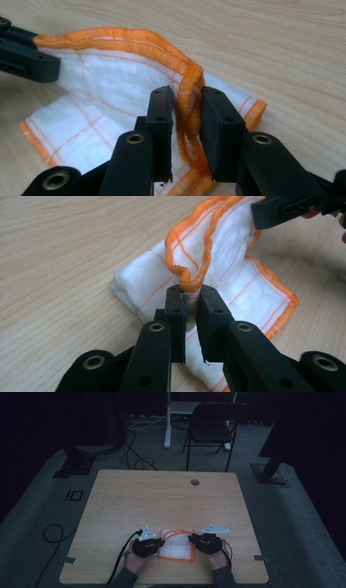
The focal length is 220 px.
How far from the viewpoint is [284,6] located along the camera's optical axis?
0.223 meters

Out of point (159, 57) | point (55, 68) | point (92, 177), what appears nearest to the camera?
point (92, 177)

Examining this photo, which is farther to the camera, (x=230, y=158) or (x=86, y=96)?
(x=86, y=96)

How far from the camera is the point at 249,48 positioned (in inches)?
7.85

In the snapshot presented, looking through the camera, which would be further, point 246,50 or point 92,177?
point 246,50

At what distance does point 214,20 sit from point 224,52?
4.9 cm

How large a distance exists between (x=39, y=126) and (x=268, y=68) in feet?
0.637

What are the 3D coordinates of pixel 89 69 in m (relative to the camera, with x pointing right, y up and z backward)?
(-0.057, 0.019, -0.148)

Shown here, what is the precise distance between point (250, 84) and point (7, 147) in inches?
8.41

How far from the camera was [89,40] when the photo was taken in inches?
5.14

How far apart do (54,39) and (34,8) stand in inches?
9.66

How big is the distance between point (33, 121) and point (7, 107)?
65 mm

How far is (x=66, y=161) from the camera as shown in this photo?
15.8cm

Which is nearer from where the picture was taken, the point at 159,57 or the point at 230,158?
the point at 230,158

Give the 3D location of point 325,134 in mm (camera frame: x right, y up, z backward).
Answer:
(100, -24, -146)

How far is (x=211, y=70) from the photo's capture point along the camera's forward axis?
0.192 m

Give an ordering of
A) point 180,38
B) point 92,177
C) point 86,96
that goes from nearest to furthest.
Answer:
point 92,177
point 86,96
point 180,38

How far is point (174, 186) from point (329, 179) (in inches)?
3.60

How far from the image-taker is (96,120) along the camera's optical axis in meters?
0.173

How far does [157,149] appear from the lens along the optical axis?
0.245 ft

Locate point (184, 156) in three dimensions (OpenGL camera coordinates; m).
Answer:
(0.006, -0.031, -0.117)

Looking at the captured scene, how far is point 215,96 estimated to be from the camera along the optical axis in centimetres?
9.1

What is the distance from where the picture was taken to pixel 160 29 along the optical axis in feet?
0.780
